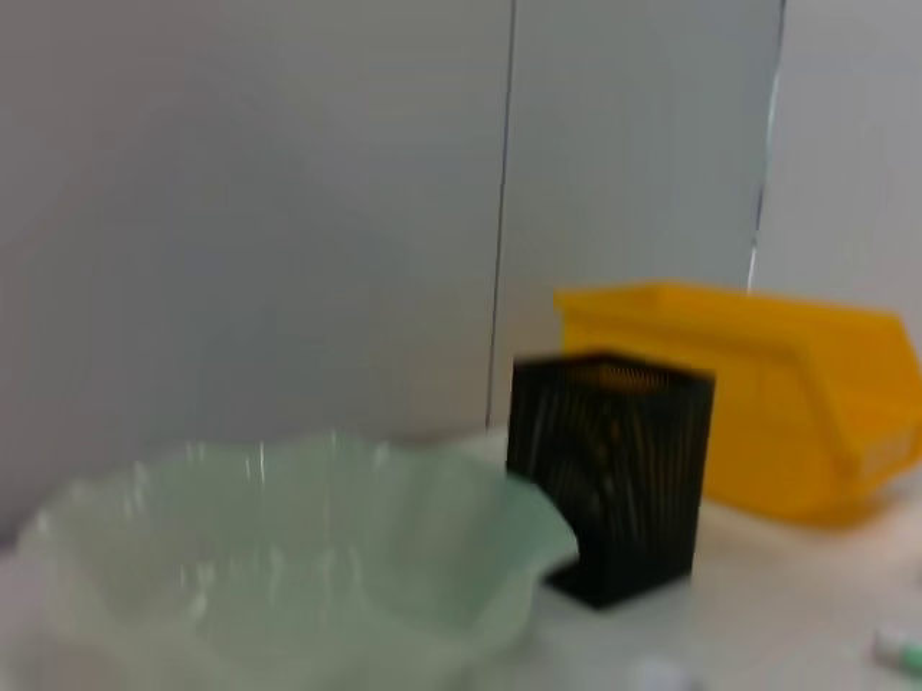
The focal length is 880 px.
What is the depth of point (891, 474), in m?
0.531
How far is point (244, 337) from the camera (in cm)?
50.9
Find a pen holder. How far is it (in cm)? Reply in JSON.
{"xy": [610, 428], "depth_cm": 38.6}
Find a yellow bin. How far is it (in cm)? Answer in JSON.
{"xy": [817, 402], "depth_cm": 48.2}
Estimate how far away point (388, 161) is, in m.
0.555
